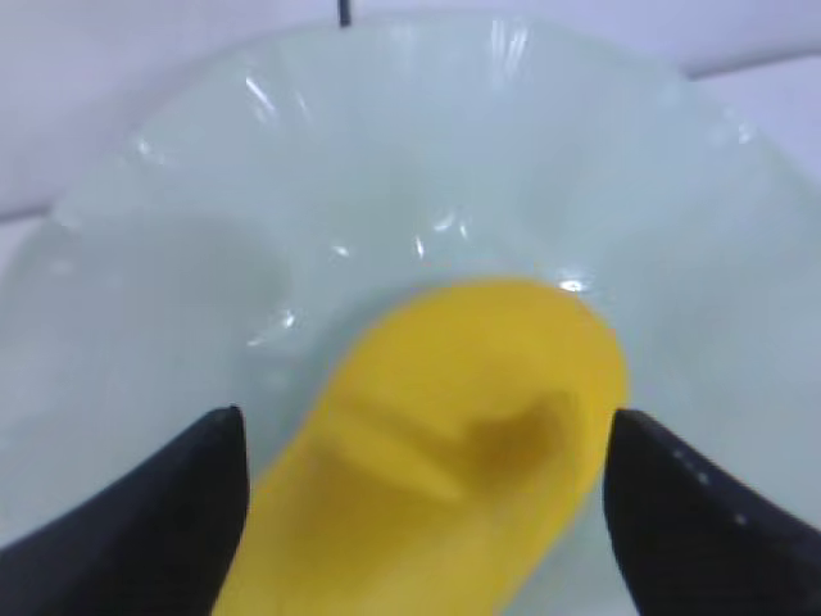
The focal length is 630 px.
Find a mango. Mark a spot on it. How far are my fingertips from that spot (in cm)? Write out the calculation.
Where the fingertips would meet: pixel (422, 451), depth ≈ 12.0 cm
Mango: pixel (449, 436), depth ≈ 13.6 cm
Forward = object depth − fingertip depth = 13.6 − 12.0 = 1.6 cm
Right of the fingertips ≈ 0.6 cm
Down from the fingertips ≈ 0.1 cm
Total distance = √(forward² + right² + down²) = √(1.6² + 0.6² + 0.1²) = 1.7 cm
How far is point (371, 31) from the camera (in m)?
0.17
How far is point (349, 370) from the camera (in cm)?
14.9
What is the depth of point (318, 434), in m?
0.14
